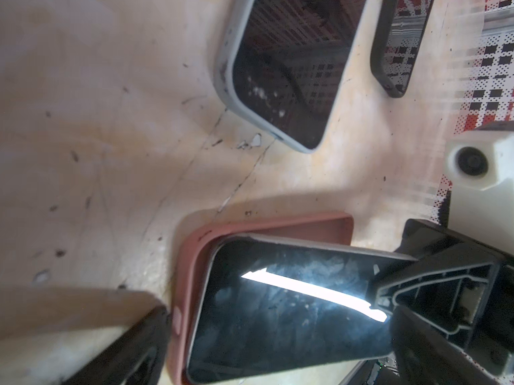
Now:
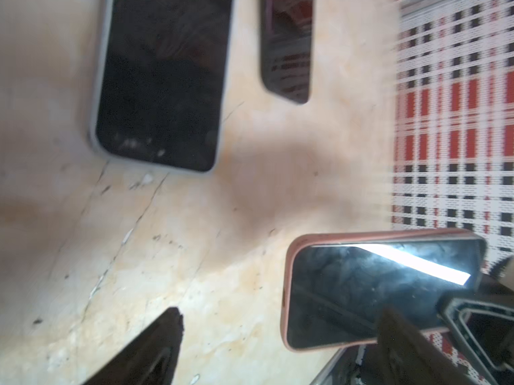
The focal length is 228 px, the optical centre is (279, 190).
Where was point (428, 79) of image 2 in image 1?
[495, 104]
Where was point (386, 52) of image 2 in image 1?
[464, 65]
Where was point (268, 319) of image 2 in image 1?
hidden
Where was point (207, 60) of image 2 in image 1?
[343, 14]
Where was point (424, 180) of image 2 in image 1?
hidden
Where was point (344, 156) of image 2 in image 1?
[408, 166]
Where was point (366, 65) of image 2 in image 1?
[447, 73]
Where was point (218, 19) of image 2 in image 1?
out of view
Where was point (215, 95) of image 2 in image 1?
[340, 60]
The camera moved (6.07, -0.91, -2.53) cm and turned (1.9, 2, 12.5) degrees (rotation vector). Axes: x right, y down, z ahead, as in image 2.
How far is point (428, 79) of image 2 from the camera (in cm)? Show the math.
Same point in image 1: (495, 104)
Lens distortion: small, but non-square pixels can throw off triangulation
Estimated depth ≈ 62.0 cm
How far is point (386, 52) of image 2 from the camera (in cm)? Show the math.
Same point in image 1: (464, 65)
Lens distortion: small, but non-square pixels can throw off triangulation
Estimated depth ≈ 52.3 cm
